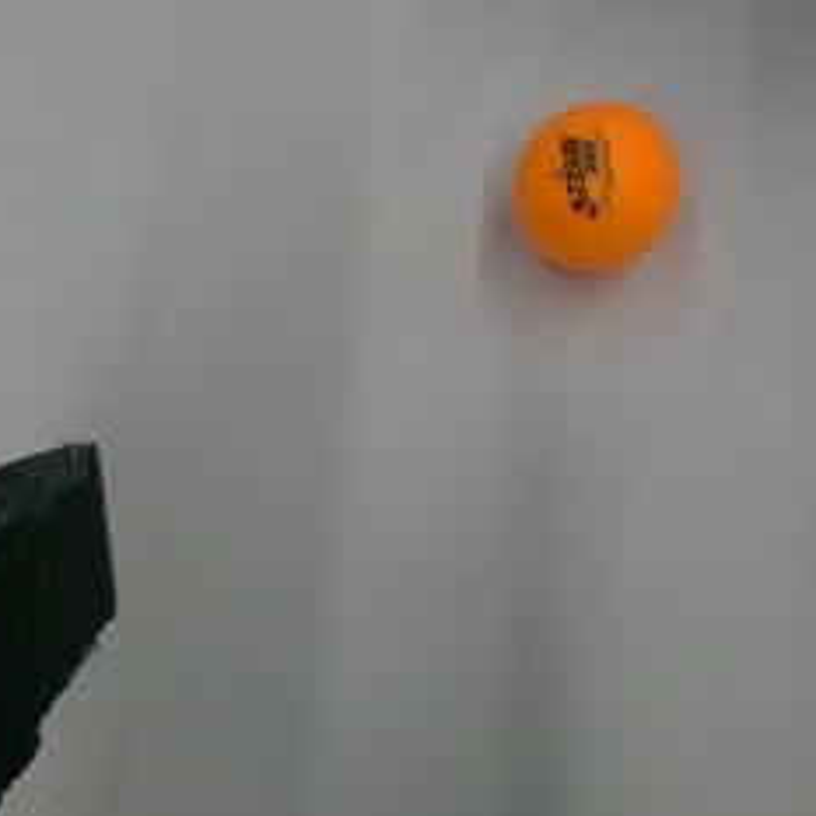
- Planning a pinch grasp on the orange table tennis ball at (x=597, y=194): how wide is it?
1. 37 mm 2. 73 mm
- 1
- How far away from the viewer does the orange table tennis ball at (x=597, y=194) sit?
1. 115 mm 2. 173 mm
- 2
